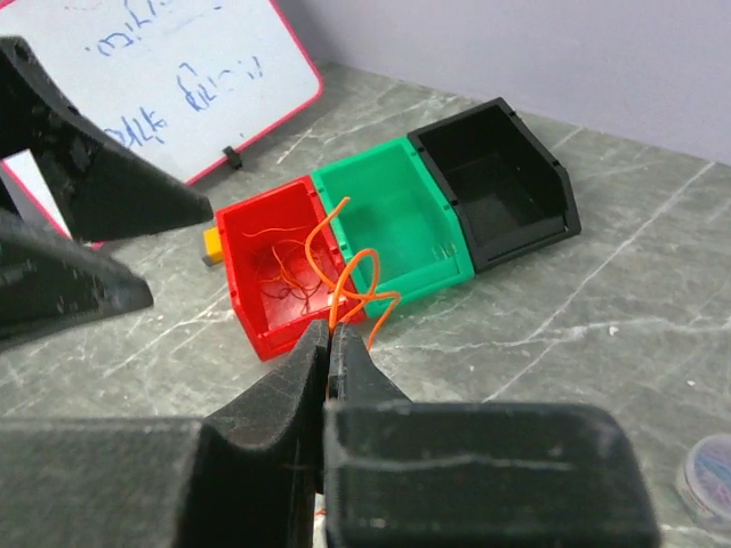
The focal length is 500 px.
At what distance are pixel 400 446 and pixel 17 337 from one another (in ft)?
0.615

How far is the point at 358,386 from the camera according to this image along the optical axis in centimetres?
9.2

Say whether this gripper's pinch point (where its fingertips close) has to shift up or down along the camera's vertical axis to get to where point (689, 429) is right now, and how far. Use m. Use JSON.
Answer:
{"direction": "down", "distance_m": 0.115}

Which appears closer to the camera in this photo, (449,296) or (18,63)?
(18,63)

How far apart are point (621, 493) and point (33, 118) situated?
273 millimetres

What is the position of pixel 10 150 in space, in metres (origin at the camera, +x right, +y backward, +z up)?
(-0.164, -0.223, 0.057)

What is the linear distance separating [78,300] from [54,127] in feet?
0.352

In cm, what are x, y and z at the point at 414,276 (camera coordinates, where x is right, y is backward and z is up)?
(5.0, -51.2, -0.3)

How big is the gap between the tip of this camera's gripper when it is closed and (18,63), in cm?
20.0

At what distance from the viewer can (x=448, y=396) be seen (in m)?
0.483

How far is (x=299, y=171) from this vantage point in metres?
0.698

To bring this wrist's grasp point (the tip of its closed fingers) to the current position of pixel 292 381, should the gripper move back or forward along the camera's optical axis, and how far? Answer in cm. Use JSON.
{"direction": "back", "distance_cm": 5.4}

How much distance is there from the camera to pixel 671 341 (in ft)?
1.539

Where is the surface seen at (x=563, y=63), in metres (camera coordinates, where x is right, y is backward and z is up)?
(0.236, -0.590, 0.251)

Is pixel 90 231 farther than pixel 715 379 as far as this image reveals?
No

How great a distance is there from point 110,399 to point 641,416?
1.800 ft

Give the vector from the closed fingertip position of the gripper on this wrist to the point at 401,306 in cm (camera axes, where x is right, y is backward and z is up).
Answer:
(4.8, -39.8, -1.8)

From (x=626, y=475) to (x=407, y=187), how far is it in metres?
0.605

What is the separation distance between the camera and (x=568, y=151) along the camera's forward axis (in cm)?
62.0

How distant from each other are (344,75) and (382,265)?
384 mm

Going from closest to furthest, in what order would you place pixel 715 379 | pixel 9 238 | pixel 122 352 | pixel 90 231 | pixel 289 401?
1. pixel 289 401
2. pixel 9 238
3. pixel 90 231
4. pixel 715 379
5. pixel 122 352

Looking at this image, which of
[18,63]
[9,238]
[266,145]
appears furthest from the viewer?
[266,145]

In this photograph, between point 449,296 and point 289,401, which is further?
point 449,296

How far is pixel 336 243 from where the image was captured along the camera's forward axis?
513 millimetres

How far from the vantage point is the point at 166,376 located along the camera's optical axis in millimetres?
561

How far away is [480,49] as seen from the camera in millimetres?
647

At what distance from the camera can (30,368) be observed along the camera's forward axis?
1.993ft
